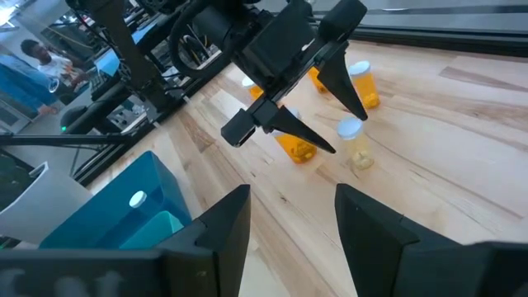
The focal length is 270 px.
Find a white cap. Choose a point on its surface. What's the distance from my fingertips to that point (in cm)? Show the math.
Where the fingertips would meet: pixel (293, 197), depth ≈ 10.9 cm
White cap: pixel (351, 124), depth ≈ 27.9 cm
Forward = object depth - fingertip depth = 27.9 - 10.9 = 17.0 cm
Right of the fingertips ≈ 7.7 cm
Down from the fingertips ≈ -4.6 cm
Distance = √(forward² + right² + down²) = √(17.0² + 7.7² + (-4.6)²) = 19.2 cm
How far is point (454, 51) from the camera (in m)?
0.36
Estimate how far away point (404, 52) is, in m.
0.41
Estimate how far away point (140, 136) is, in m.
0.76
